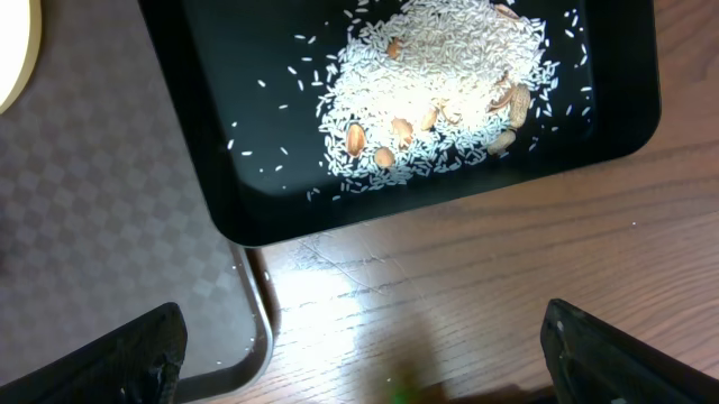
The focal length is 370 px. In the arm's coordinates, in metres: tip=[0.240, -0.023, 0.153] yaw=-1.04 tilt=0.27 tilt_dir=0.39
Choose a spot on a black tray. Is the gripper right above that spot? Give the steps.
Black tray: at (226, 46)
Spot straight below the gripper: (349, 222)
Offset right in the image: about -0.078 m
Offset up in the image: about 0.110 m
Image right, in the arm's axes = (cos(yaw), sin(yaw)) = (cos(-1.04), sin(-1.04)) = (0.506, -0.862)
Image up, in the arm's axes = (-sin(yaw), cos(yaw)) = (0.862, 0.506)
Move = offset right * image right + offset up * image up = -0.078 * (0.506, -0.862) + 0.110 * (0.862, 0.506) = (0.055, 0.123) m
Goal = tip + move = (0.240, -0.023) + (0.055, 0.123) = (0.295, 0.100) m
Distance to move = sqrt(0.055^2 + 0.123^2) = 0.135 m
Lined up (within 0.02 m)? 0.135 >= 0.02, so no
